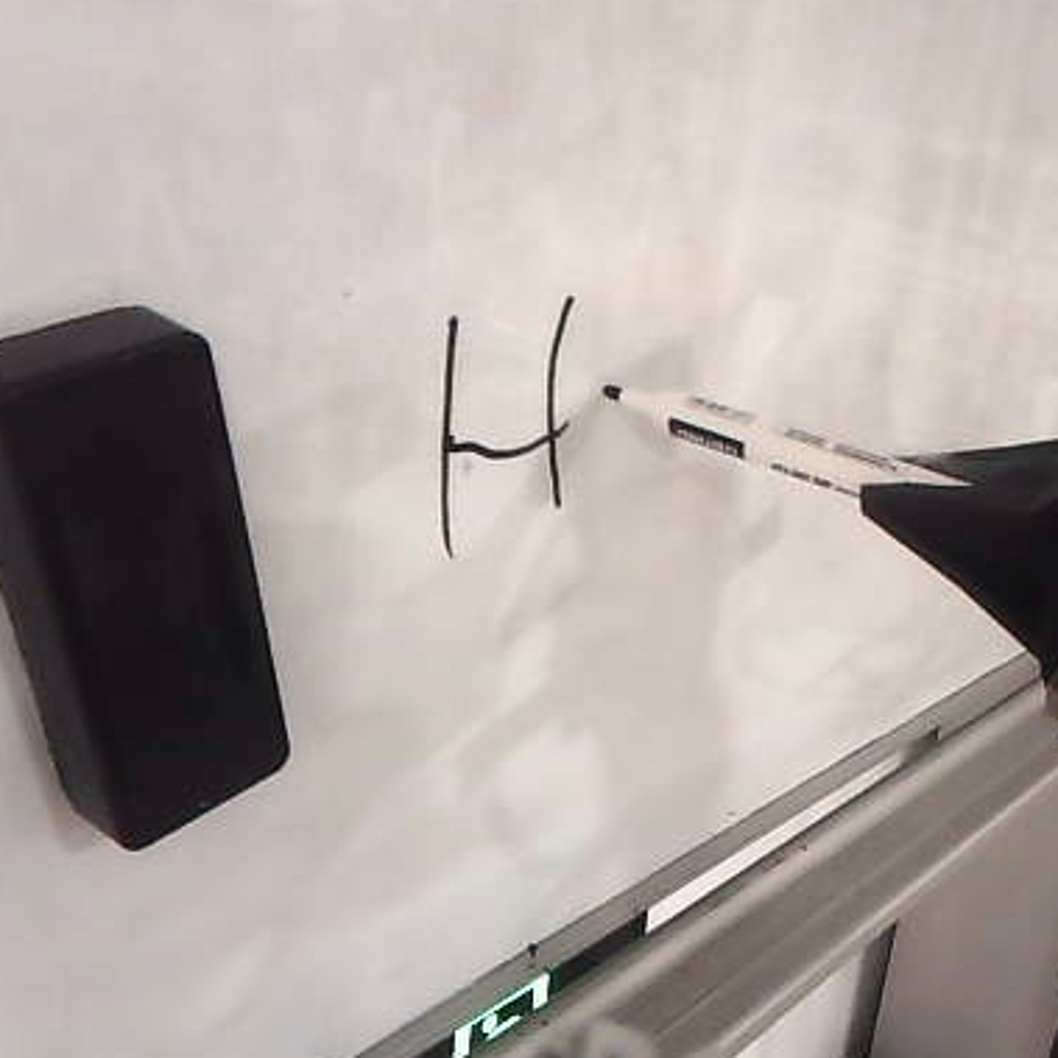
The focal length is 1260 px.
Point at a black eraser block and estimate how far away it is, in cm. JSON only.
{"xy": [113, 570], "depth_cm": 28.2}
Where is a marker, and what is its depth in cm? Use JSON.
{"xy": [743, 431], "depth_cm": 40.9}
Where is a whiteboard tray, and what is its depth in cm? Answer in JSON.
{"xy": [844, 877], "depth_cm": 65.9}
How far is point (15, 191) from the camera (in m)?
0.262
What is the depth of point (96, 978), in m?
0.355
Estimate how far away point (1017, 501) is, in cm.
35.0
